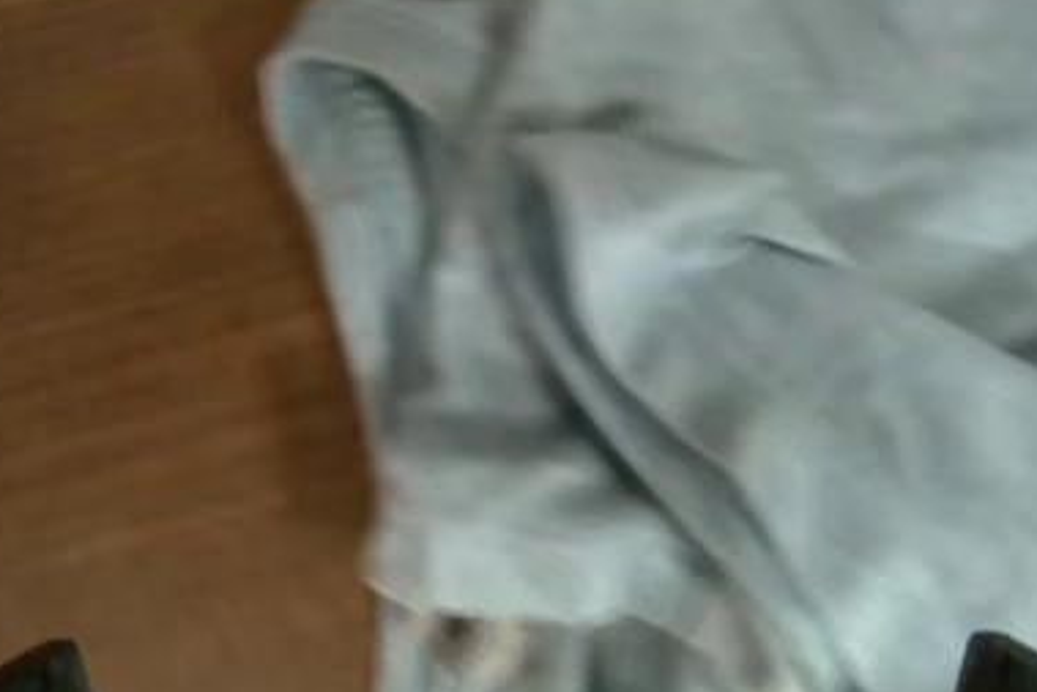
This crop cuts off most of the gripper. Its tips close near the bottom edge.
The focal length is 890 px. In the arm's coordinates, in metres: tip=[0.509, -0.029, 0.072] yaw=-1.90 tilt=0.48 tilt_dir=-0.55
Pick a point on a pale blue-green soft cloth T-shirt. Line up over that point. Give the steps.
Pale blue-green soft cloth T-shirt: at (846, 187)
Where the gripper would land: (484, 568)
Offset right in the picture: about 0.071 m
Offset up in the picture: about 0.071 m
Picture right, in the arm's axes = (cos(yaw), sin(yaw)) = (cos(-1.90), sin(-1.90)) = (-0.323, -0.946)
Picture up, in the arm's axes = (-sin(yaw), cos(yaw)) = (0.946, -0.323)
Move = offset right * picture right + offset up * picture up = 0.071 * (-0.323, -0.946) + 0.071 * (0.946, -0.323) = (0.044, -0.090) m
New position = tip + move = (0.509, -0.029) + (0.044, -0.090) = (0.553, -0.119) m
Length of the move = sqrt(0.044^2 + (-0.090)^2) = 0.100 m
Lined up before the move (within 0.02 m)? 0.100 >= 0.02, so no
